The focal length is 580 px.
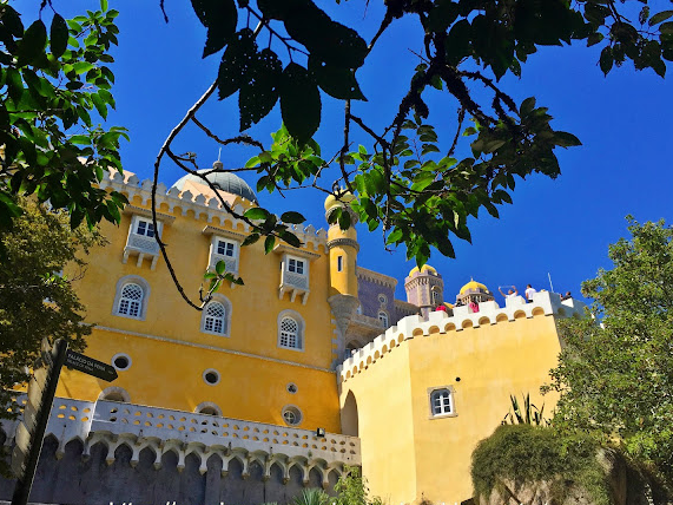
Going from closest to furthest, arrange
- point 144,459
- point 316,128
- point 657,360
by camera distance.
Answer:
point 316,128 < point 657,360 < point 144,459

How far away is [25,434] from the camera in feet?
15.7

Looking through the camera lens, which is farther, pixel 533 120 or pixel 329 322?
pixel 329 322

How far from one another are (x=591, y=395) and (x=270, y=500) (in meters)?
11.0

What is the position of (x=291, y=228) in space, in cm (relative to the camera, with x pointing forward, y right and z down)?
(2640, -203, -109)

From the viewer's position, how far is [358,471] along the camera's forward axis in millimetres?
21302

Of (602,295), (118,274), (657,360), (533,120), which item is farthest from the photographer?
(118,274)

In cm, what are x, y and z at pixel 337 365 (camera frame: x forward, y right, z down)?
(2528, 5, 485)

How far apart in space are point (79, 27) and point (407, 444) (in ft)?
56.0

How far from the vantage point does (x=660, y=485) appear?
48.0ft

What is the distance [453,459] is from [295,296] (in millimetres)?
9951

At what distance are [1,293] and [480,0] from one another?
11035 millimetres

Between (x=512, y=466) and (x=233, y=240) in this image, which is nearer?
(x=512, y=466)

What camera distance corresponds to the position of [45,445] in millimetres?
16863

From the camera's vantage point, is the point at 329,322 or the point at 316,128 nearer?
the point at 316,128

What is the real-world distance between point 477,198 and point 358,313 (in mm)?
33019

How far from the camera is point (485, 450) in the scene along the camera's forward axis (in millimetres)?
15895

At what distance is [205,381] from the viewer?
71.4 feet

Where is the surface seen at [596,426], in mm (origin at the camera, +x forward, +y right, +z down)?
(14003, 6164, 4115)

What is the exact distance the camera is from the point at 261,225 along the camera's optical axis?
409cm

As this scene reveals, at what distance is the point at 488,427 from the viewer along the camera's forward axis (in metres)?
18.3

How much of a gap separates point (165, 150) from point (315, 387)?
22.0 metres

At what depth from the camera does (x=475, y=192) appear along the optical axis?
4.14m
